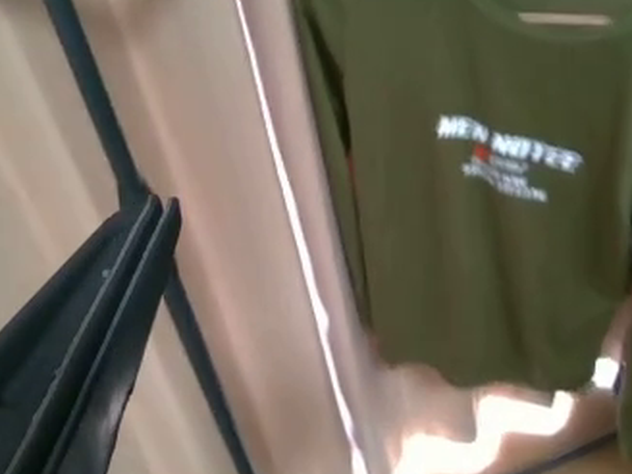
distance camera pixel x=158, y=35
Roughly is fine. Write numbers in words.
Sixty-seven centimetres

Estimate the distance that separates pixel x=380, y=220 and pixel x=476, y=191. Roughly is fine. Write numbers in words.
Fifteen centimetres

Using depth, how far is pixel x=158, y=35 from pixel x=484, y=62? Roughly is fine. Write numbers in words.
Thirty-four centimetres

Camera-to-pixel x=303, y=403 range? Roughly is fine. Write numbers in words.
One hundred centimetres

